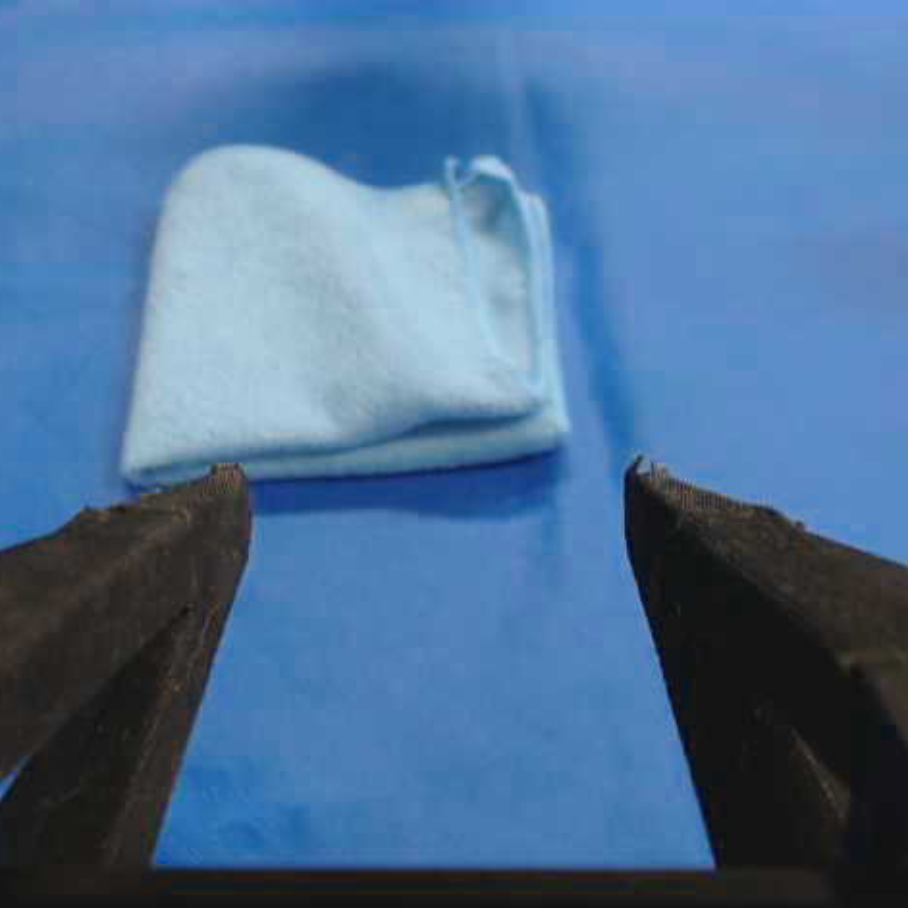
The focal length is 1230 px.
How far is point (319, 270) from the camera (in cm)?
45.0
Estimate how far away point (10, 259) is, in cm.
50.0
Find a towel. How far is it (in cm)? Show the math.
Position in the image: (340, 326)
Edge pixels: (144, 318), (552, 298)
Size in the image = sqrt((552 - 144)**2 + (318 - 298)**2) = 408 px
Physical size ~ 15.1 cm
Distance from the camera = focal length * physical size / size in the image = 1230 * 15.1 / 408 = 45.5 cm
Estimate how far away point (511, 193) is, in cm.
48.1
